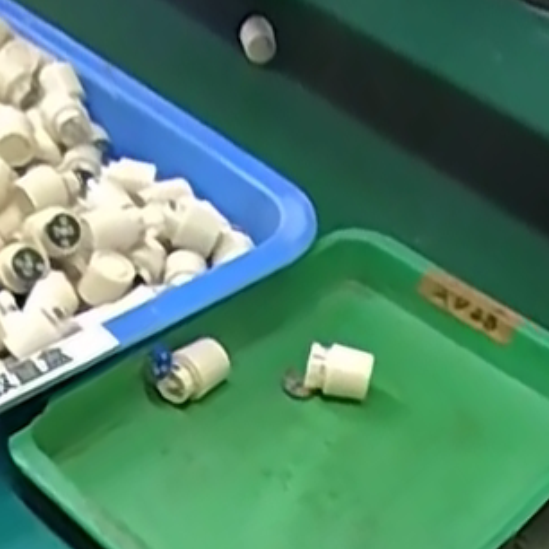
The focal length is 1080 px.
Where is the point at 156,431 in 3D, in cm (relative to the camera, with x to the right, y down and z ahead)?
(-4.8, 6.4, 43.6)

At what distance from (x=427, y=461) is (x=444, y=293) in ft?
0.30

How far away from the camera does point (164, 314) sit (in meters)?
0.44

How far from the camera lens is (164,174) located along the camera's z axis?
1.829ft

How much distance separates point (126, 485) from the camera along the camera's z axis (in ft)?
1.35

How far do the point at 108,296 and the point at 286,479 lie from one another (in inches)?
4.60

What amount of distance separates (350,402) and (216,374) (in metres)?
0.06

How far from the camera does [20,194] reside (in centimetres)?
50.4

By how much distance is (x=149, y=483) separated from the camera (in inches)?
16.21

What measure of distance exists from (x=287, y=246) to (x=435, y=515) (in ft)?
0.46

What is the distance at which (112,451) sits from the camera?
1.397 ft

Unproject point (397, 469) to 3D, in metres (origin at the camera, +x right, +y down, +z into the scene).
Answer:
(0.050, 0.079, 0.429)

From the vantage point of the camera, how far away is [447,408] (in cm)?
46.1

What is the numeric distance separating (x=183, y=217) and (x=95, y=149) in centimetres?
8.9

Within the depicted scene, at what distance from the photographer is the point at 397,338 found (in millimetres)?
501

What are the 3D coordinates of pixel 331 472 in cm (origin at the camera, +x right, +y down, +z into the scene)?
(2.3, 7.9, 42.4)

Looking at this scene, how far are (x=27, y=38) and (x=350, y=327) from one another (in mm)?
265

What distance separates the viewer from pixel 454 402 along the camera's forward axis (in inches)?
18.28
